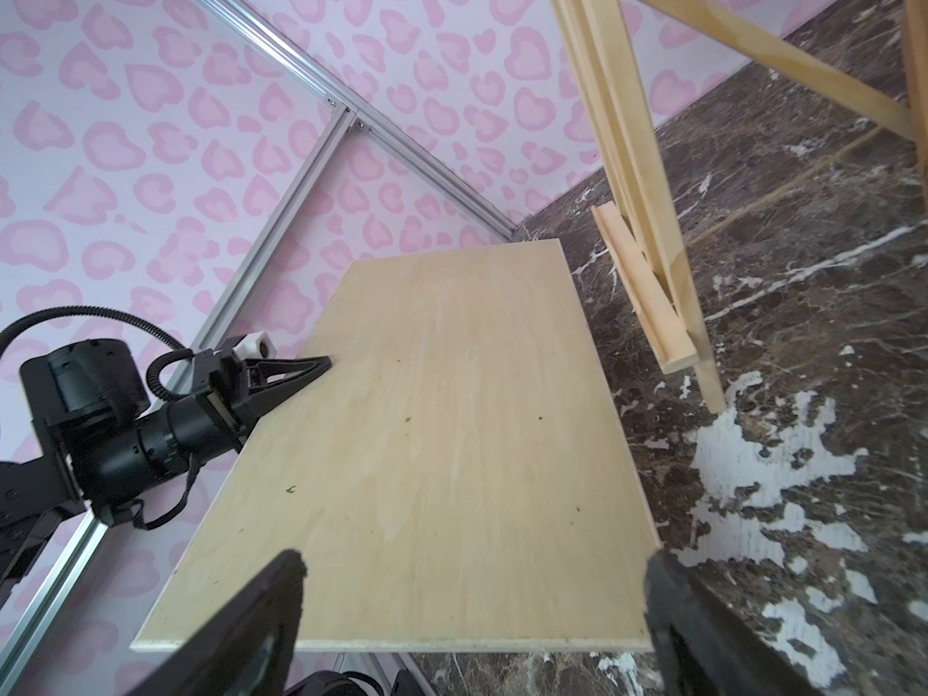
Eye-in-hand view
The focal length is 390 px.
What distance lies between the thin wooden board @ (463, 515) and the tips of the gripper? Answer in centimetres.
15.9 cm
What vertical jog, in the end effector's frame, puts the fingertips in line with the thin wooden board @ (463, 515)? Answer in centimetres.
down 11.0 cm
